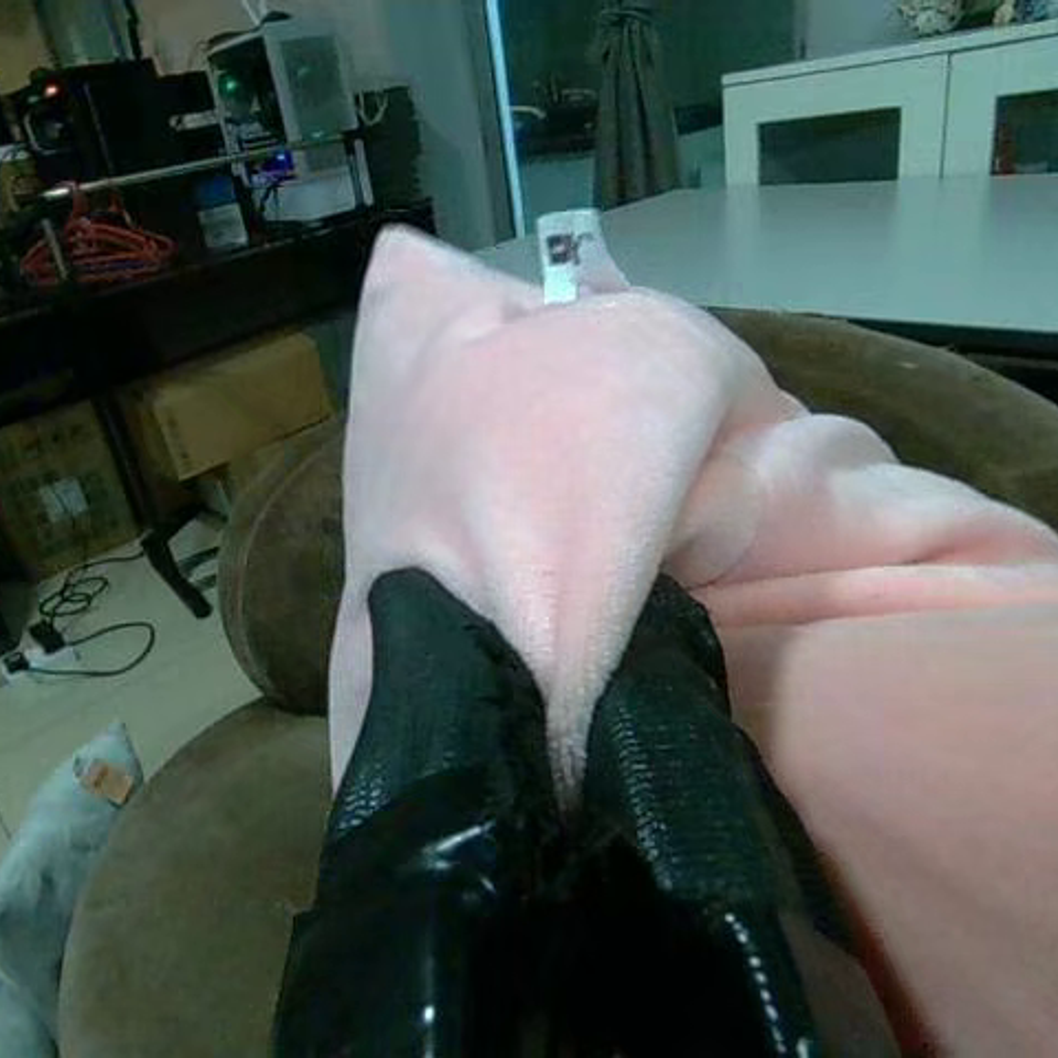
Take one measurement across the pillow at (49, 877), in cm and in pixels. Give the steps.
Physical size: about 25.8 cm
Edges: (13, 981), (99, 734)
Size in the image = sqrt((99 - 13)^2 + (981 - 734)^2) = 262 px
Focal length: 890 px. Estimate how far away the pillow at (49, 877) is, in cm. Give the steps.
Depth = focal length * physical size / size in the image = 890 * 25.8 / 262 = 87.6 cm
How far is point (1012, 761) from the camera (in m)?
0.07
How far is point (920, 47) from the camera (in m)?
1.15
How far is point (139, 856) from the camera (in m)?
0.78
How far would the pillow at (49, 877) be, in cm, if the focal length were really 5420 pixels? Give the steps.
Depth = focal length * physical size / size in the image = 5420 * 25.8 / 262 = 533.7 cm
